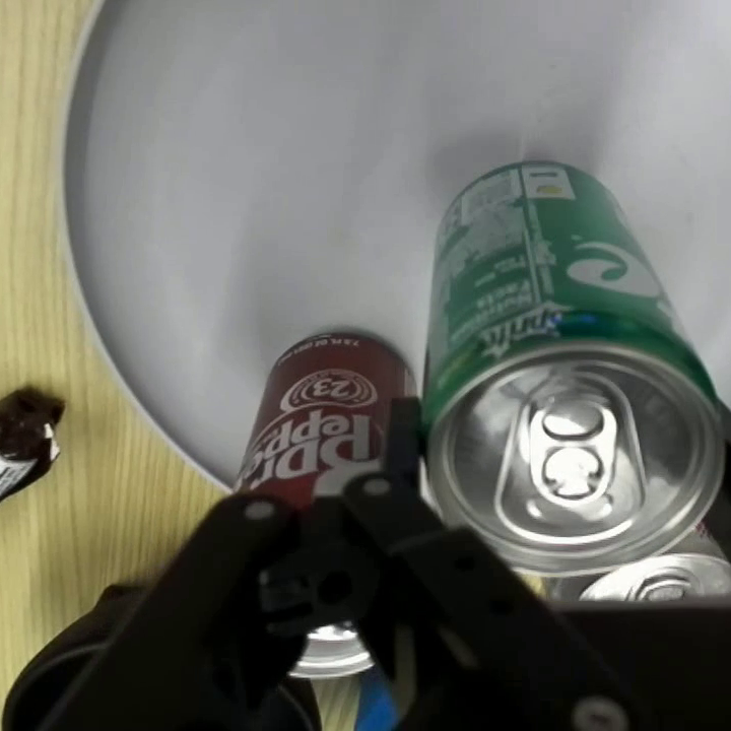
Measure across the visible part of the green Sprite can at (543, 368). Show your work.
Real size: about 5.2 cm
Opposite edges: (427, 377), (697, 358)
Apparent size = sqrt((697 - 427)^2 + (377 - 358)^2) = 271 px
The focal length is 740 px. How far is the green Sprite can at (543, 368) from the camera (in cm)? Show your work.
Distance from the camera = focal length * real size / apparent size = 740 * 5.2 / 271 = 14.2 cm
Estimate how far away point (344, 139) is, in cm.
23.9
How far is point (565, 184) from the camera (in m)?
0.19
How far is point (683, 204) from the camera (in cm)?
25.2
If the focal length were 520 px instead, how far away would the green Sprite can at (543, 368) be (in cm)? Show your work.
Distance from the camera = focal length * real size / apparent size = 520 * 5.2 / 271 = 10.0 cm
